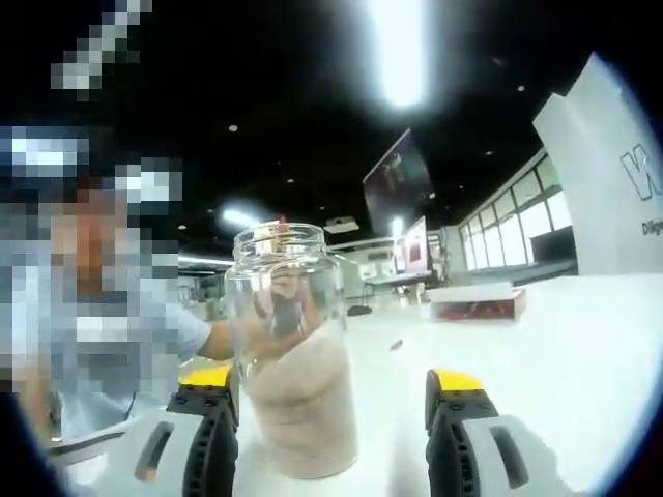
I'm trying to tell which is farther from the camera, the point at x=239, y=129 or the point at x=186, y=181.
Answer:
point at x=186, y=181
How far is the point at x=487, y=255 from where the picture was taken, in feet? Leave out the unit.
Answer:
15.0
Let me know the depth of the point at x=416, y=166. In feet, please. Leave out the unit.
Answer:
2.7
Quick one: depth of the point at x=371, y=439, in feet? Leave out the unit.
Answer:
0.4
Which is closer to the camera if you compare the point at x=194, y=268 and the point at x=392, y=375?
Answer:
point at x=392, y=375
If you stretched a string from the point at x=371, y=439 straight to the point at x=239, y=129, how long would it be, in feet? Leave out the unit.
Answer:
8.6
